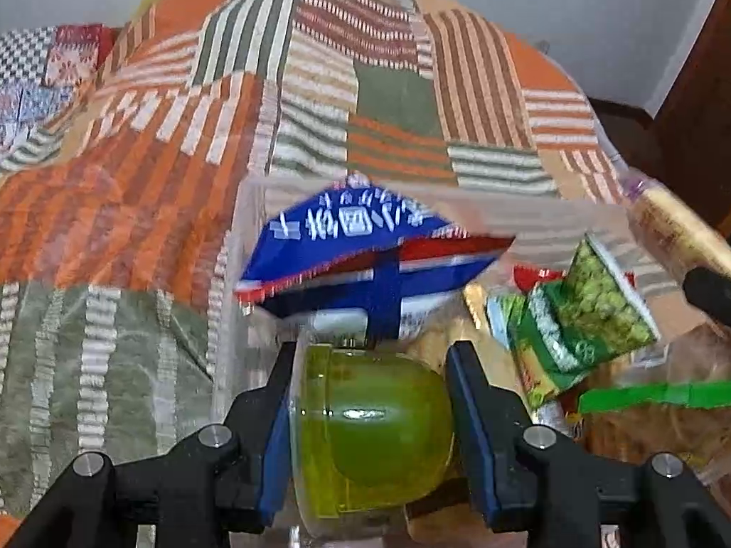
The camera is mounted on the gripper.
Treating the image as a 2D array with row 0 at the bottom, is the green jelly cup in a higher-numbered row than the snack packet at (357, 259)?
no
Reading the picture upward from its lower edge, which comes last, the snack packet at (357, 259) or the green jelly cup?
the snack packet
